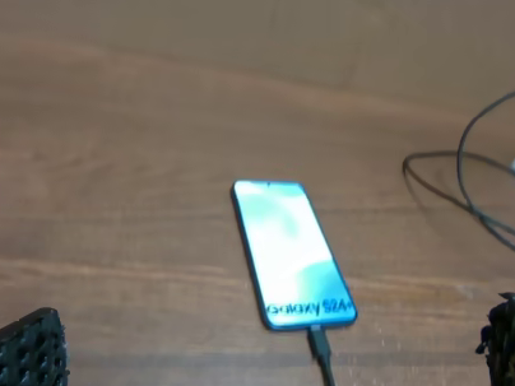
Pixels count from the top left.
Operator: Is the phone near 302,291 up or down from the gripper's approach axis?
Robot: You'd move down.
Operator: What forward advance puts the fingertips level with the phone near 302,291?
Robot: Approximately 180 mm.
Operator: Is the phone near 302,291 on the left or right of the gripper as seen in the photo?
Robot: Right for the phone near 302,291.
